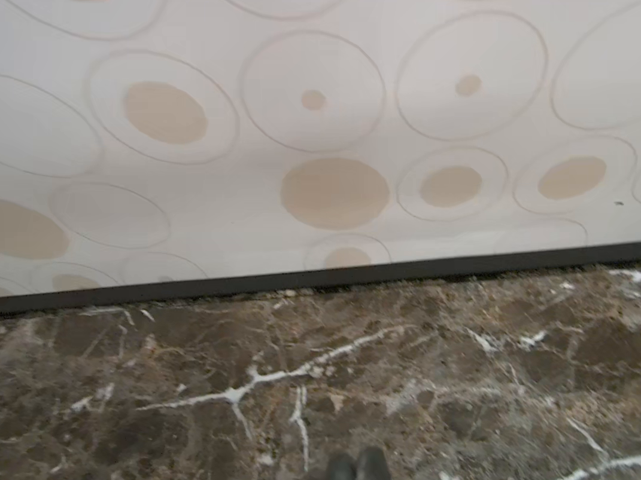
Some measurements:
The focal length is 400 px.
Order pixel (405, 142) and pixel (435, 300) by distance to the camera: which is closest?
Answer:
pixel (405, 142)
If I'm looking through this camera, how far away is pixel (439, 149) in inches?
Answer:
13.1 inches
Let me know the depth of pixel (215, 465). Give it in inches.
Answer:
15.0 inches
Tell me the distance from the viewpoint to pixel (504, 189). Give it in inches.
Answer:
14.6 inches
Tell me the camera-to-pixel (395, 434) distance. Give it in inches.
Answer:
14.4 inches
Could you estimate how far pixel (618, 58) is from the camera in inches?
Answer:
10.0 inches
